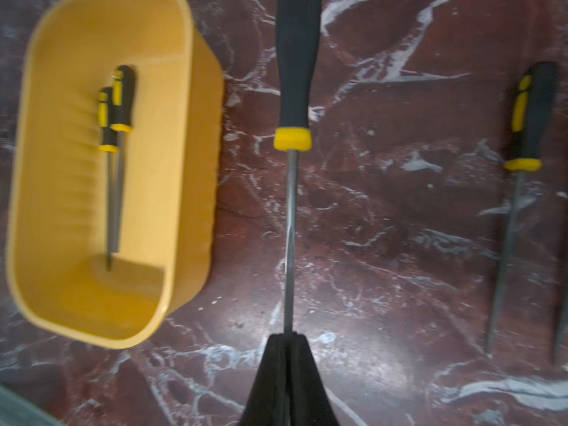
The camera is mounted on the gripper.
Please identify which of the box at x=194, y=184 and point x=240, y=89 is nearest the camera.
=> The box at x=194, y=184
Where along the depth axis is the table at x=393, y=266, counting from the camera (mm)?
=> 178 mm
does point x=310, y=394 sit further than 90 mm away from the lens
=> No
